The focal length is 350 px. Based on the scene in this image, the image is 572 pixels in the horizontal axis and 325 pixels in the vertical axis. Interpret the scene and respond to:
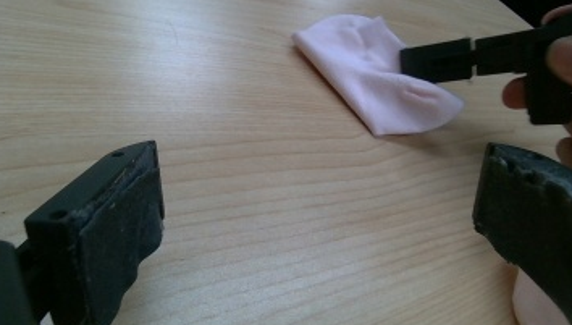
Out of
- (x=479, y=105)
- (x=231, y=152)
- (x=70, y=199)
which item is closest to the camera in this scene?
(x=70, y=199)

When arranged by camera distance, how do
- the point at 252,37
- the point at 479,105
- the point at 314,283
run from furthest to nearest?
the point at 479,105 > the point at 252,37 > the point at 314,283

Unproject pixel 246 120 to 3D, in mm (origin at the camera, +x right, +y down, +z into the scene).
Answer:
(-19, -20, 168)

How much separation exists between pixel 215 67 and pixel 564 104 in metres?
0.175

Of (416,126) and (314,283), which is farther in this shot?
(416,126)

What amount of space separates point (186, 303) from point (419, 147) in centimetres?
16.0

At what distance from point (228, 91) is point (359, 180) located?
0.261 feet

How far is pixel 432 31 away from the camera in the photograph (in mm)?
361

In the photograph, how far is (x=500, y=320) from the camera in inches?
5.89

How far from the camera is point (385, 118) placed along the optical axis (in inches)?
8.03

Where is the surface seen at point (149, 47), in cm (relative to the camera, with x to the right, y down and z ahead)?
(-7.0, -5.9, 17.6)

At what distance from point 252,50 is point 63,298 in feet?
0.580

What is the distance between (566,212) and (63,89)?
0.166m

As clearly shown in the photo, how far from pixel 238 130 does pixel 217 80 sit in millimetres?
35

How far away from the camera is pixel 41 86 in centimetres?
13.6

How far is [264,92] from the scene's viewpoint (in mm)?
188

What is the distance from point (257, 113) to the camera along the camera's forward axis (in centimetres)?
17.5

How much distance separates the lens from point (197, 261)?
116 mm

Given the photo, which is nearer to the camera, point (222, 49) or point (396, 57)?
point (222, 49)

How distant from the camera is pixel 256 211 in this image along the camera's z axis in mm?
138

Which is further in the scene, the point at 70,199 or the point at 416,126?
the point at 416,126

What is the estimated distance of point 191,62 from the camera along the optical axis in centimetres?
18.2

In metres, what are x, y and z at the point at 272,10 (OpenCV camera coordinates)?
(-0.010, -0.113, 0.255)
